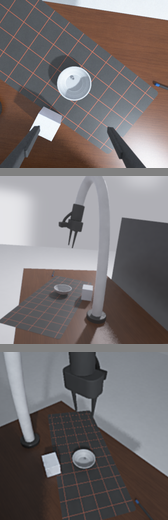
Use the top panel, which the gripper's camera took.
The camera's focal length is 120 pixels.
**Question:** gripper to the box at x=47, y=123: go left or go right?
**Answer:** Left.

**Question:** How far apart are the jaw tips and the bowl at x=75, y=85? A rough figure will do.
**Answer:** 10 inches.

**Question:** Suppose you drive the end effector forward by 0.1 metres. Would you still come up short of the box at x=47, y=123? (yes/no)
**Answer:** Yes.

